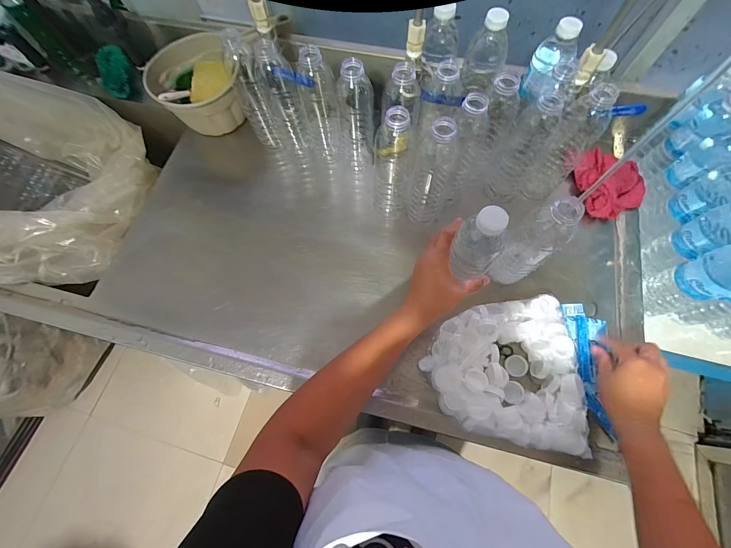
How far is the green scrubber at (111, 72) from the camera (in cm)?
70.2
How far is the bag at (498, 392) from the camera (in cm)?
46.9
